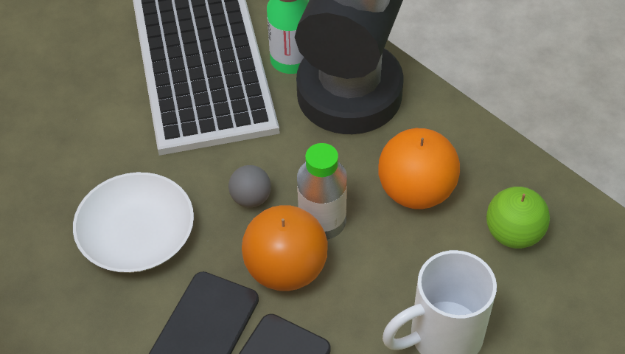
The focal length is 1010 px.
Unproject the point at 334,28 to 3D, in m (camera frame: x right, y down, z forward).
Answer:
(0.021, -0.143, 0.968)

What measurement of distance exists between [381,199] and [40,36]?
454 millimetres

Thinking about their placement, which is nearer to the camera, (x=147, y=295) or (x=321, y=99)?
(x=147, y=295)

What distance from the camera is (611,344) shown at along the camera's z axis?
92.9cm

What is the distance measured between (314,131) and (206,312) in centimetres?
24.6

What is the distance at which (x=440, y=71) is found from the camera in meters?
2.014

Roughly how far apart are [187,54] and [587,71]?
3.656 feet

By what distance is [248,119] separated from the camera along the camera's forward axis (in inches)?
42.28

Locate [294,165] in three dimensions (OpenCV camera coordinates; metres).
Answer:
(-0.019, -0.012, 1.057)

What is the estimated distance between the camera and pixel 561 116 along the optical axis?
1940mm

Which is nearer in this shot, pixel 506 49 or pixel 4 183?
pixel 4 183

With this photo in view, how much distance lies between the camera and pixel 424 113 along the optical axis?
1097mm

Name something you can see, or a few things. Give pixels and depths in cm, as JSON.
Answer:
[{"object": "mug", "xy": [451, 294], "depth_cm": 94.2}, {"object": "ball", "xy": [249, 186], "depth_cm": 99.4}, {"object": "bottle", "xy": [323, 188], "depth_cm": 93.9}, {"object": "keyboard", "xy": [203, 74], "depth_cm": 111.4}]

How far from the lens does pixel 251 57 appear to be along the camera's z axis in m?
1.130

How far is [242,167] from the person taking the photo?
1007 millimetres

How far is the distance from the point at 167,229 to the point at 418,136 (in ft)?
0.870

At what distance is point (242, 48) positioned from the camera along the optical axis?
1.136 meters

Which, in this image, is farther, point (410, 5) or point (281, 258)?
point (410, 5)
